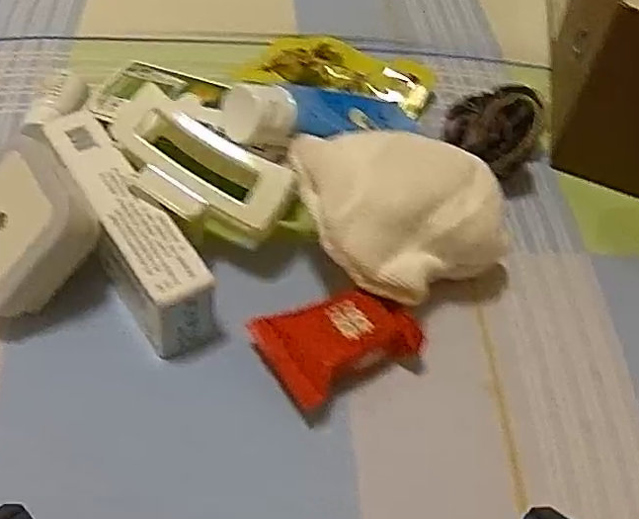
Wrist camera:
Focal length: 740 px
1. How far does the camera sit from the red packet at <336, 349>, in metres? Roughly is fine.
0.30 metres
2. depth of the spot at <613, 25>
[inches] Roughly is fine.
14 inches
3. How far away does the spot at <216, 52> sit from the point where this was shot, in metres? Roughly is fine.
0.45 metres
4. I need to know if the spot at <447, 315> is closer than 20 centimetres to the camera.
no
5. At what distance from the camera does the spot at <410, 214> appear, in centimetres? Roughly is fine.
32 centimetres
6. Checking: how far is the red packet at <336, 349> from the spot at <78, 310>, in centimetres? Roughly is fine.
12 centimetres
